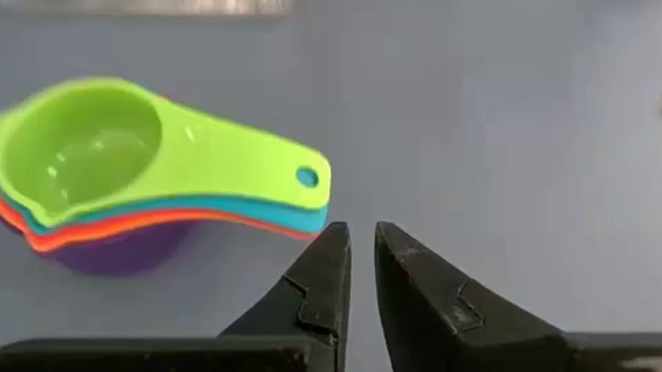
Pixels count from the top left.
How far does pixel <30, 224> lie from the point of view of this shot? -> 16.2cm
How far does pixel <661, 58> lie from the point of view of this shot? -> 34.3cm
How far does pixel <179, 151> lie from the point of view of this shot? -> 18.2cm
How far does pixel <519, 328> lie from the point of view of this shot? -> 6.1cm
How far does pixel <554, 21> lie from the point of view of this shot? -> 35.6cm
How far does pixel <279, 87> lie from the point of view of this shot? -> 28.9cm
